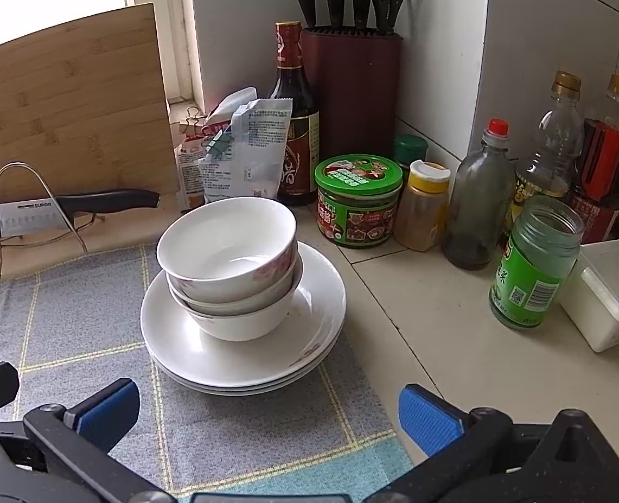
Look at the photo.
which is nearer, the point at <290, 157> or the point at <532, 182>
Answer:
the point at <532, 182>
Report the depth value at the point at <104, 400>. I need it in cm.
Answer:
around 9.9 cm
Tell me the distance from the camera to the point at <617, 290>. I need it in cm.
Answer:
around 32.3 cm
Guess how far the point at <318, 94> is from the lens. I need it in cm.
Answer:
around 48.9 cm
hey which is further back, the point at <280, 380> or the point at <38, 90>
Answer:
the point at <38, 90>
